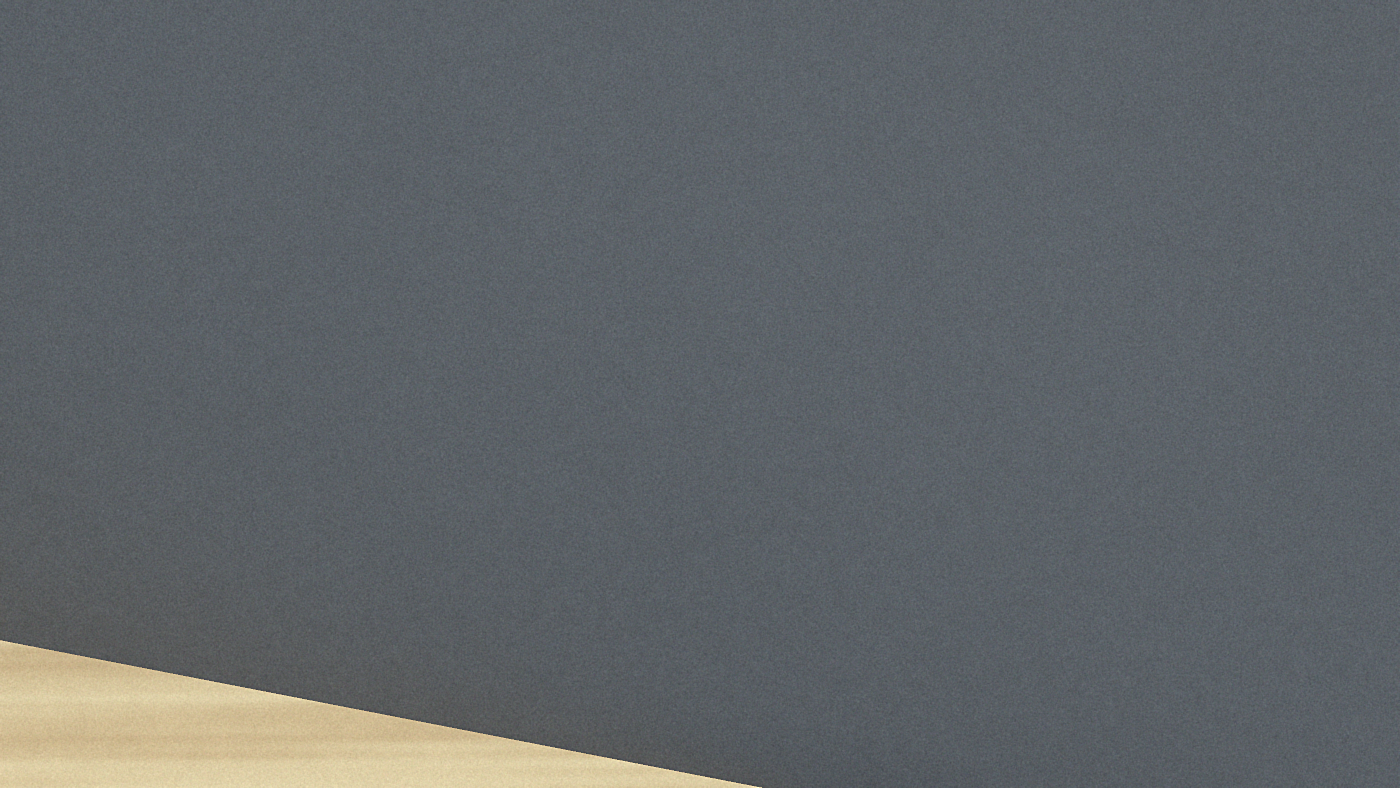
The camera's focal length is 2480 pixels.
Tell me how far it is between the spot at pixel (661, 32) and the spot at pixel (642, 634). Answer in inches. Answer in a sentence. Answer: Measured point to point, the spot at pixel (661, 32) and the spot at pixel (642, 634) are 3.3 inches apart.
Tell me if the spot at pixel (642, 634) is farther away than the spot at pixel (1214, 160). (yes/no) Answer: Yes
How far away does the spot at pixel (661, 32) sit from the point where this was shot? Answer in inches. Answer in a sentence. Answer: In this image, the depth of the spot at pixel (661, 32) is roughly 10.4 inches.
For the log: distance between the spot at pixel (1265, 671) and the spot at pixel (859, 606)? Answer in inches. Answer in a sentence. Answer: The straight-line distance between the spot at pixel (1265, 671) and the spot at pixel (859, 606) is 1.9 inches.
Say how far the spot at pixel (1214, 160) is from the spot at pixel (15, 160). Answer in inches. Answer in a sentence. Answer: The distance from the spot at pixel (1214, 160) to the spot at pixel (15, 160) is 5.6 inches.
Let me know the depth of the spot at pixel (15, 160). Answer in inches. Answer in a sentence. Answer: The camera sees the spot at pixel (15, 160) at a depth of 11.8 inches.
